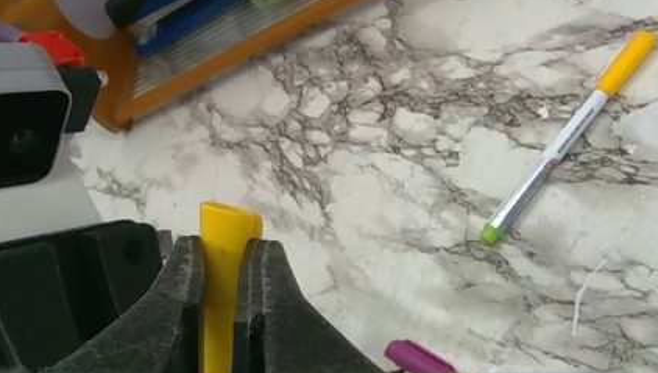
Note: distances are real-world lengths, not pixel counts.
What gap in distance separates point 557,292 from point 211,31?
0.410 metres

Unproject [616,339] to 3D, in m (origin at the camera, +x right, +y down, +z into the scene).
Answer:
(0.129, 0.069, 0.320)

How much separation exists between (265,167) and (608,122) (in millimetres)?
235

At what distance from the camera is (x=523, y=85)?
42.1 centimetres

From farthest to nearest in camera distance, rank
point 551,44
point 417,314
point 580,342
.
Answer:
point 551,44 > point 417,314 > point 580,342

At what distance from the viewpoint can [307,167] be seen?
18.89 inches

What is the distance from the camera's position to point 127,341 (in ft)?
0.282

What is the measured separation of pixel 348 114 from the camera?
1.595 ft

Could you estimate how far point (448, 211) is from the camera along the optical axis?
0.401m

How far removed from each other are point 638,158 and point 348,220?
0.553ft

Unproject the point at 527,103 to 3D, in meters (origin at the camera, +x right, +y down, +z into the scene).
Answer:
(0.116, -0.049, 0.412)

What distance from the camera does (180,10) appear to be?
0.648 m

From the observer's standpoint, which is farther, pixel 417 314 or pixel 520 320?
pixel 417 314

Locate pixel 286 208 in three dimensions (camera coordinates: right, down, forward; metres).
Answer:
(-0.031, 0.015, 0.471)

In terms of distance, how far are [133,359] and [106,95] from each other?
1.904 feet

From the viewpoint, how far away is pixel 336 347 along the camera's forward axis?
0.087 metres

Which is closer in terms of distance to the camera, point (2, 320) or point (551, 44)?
point (2, 320)

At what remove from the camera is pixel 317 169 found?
475 mm

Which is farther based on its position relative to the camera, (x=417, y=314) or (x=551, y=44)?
(x=551, y=44)

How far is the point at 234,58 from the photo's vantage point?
569 mm

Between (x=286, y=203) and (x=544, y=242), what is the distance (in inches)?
7.15

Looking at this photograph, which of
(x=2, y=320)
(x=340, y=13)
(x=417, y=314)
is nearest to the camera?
(x=2, y=320)

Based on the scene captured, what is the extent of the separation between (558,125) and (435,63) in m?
0.107
